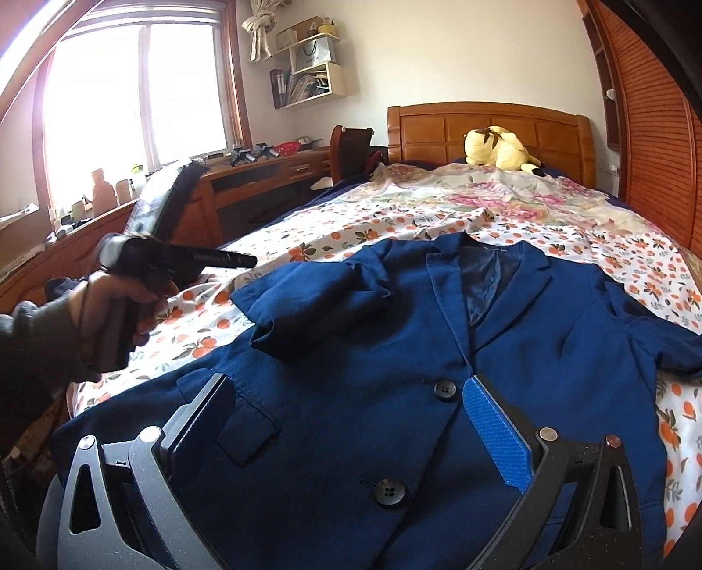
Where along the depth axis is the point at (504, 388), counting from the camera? 19.1 centimetres.
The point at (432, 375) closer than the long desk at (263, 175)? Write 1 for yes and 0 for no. 1
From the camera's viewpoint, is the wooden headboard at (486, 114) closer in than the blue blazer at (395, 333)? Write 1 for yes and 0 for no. 0
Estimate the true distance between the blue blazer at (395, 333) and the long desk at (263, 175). 146.1 centimetres.
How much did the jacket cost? I can't tell the jacket's price from the photo.
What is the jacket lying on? It is lying on a bed with a patterned cover.
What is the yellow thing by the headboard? It is a plush toy.
